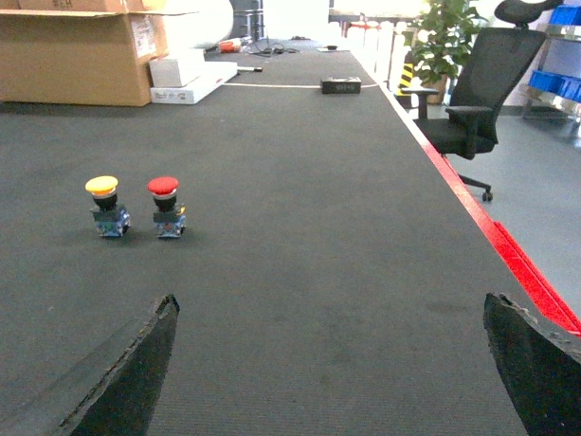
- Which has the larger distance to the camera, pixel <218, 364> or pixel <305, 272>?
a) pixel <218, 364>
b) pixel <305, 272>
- b
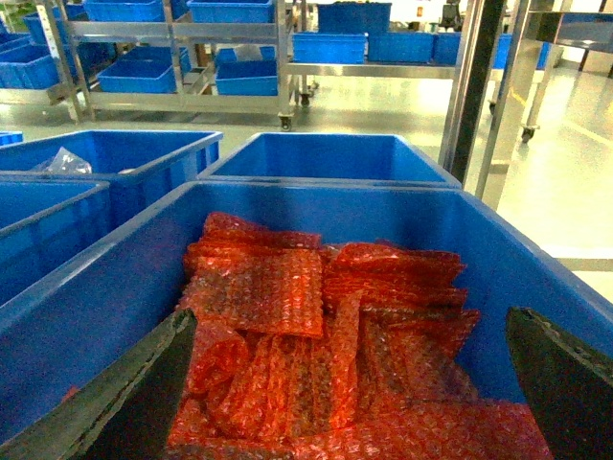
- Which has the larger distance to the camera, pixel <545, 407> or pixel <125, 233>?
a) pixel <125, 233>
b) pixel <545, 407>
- a
